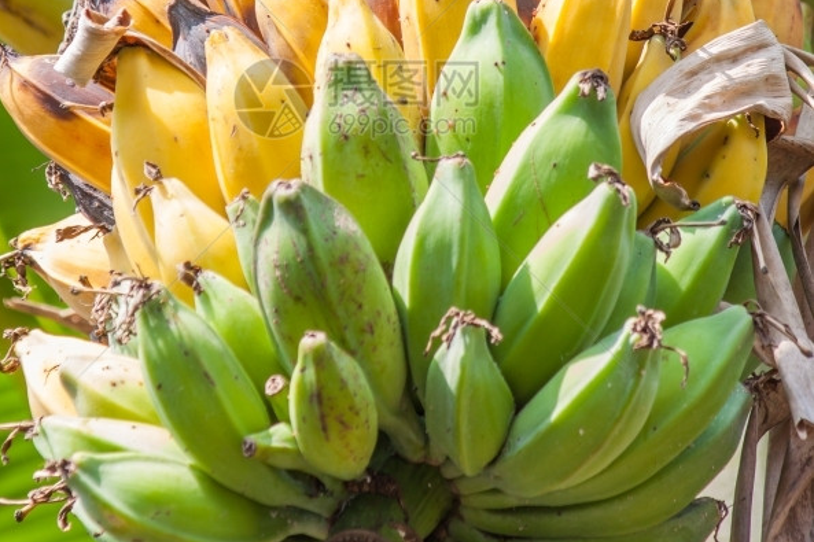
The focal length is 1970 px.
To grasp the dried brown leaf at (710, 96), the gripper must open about 0.061 m.
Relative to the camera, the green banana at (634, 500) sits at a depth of 0.953 m.
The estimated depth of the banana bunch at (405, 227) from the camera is 0.965 m.
